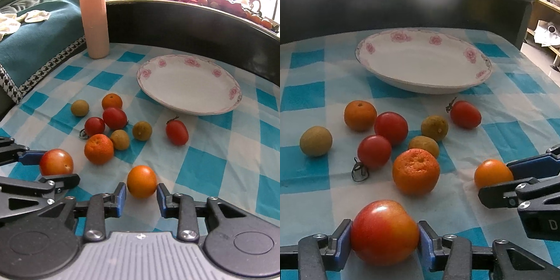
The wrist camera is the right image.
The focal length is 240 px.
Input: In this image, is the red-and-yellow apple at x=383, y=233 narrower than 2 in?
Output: yes
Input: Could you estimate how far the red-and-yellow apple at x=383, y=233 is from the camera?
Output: I'd estimate 12 cm.
